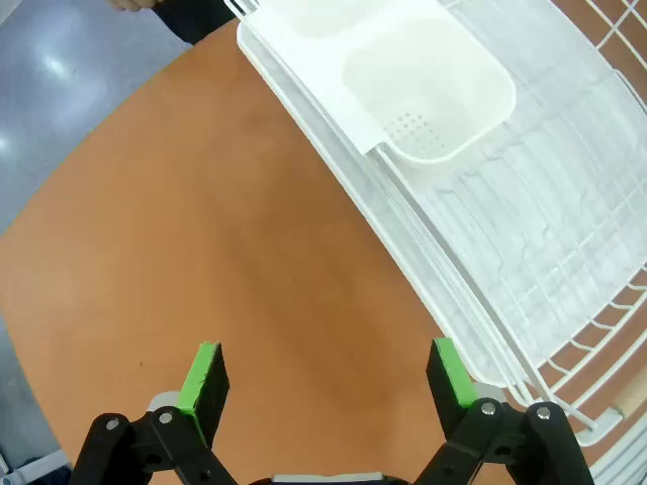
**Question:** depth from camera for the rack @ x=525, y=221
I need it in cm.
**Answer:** About 27.3 centimetres.

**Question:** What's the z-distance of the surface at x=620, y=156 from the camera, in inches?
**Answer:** About 10.5 inches.

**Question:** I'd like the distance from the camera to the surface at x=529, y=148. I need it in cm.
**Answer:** About 27.9 centimetres.

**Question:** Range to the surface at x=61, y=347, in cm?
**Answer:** About 32.5 centimetres.

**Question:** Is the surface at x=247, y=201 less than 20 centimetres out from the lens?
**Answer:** Nope.

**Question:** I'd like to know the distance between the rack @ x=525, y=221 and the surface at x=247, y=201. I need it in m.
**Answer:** About 0.239 metres.

